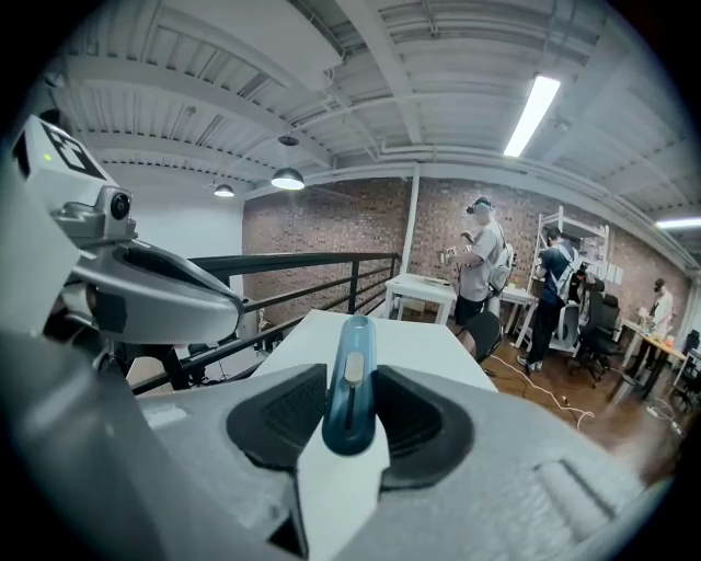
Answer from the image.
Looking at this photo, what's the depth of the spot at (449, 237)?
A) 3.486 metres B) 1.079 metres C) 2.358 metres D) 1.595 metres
C
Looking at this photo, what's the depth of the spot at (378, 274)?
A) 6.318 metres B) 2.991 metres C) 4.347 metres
B
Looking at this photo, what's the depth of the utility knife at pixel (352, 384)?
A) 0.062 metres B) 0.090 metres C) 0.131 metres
B
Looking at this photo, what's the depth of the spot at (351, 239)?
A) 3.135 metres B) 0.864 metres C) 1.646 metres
A
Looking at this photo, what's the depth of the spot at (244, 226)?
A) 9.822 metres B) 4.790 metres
B
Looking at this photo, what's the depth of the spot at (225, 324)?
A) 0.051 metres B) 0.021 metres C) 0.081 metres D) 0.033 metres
C
